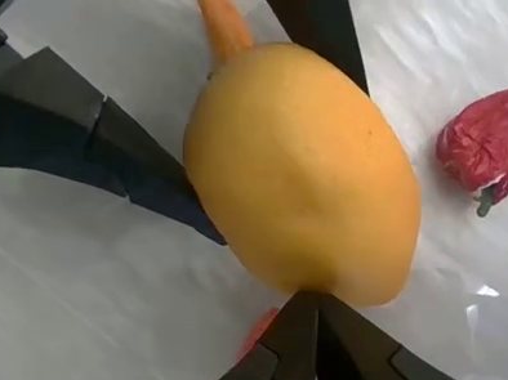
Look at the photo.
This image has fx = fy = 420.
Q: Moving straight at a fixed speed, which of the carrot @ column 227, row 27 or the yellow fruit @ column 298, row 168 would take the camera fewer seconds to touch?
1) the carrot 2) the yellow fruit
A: 2)
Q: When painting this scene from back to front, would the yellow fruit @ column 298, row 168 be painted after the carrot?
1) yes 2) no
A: 1)
